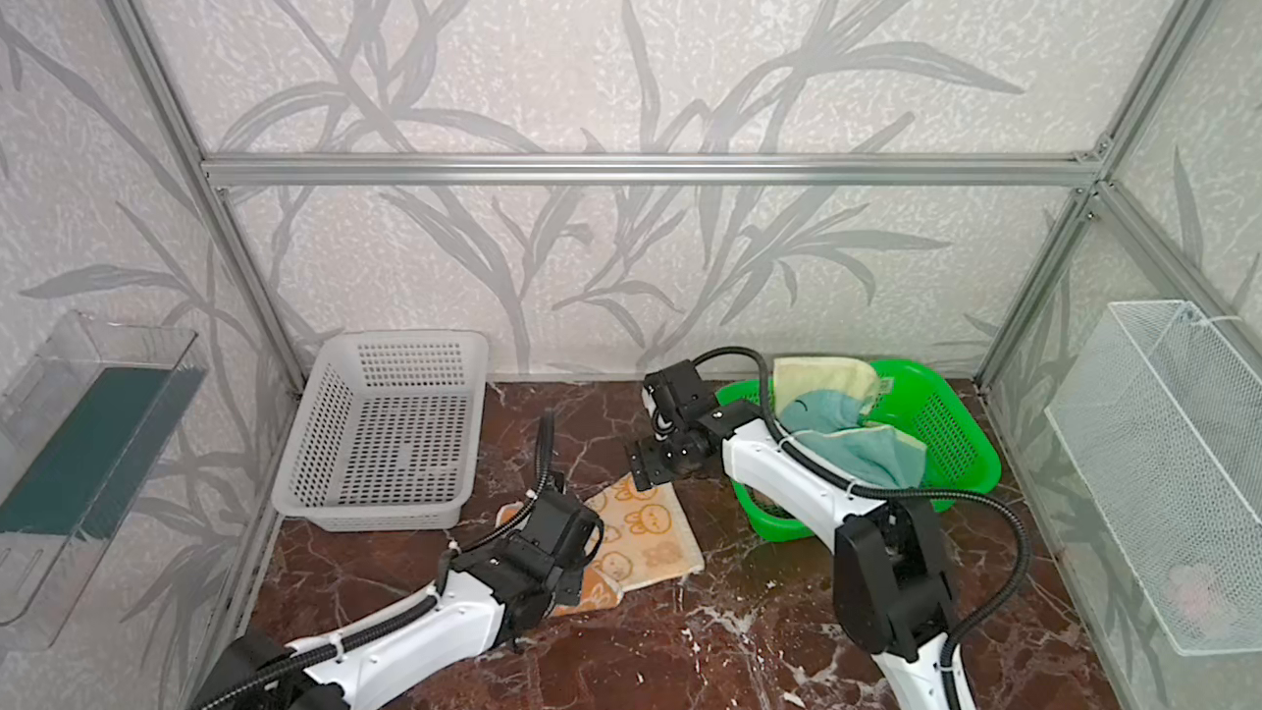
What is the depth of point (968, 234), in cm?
107.9
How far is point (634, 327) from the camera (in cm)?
121.0
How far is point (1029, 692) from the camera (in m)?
0.898
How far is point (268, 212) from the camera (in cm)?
103.3
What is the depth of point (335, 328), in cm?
119.6
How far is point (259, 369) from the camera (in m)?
1.169
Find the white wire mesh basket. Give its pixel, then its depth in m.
(1202, 536), 0.803 m
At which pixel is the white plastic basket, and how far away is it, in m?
(388, 437), 1.156 m
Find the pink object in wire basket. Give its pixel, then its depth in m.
(1194, 594), 0.769 m
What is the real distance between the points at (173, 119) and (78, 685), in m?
0.671
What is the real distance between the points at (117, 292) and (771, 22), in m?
0.829
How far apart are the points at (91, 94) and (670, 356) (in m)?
0.848
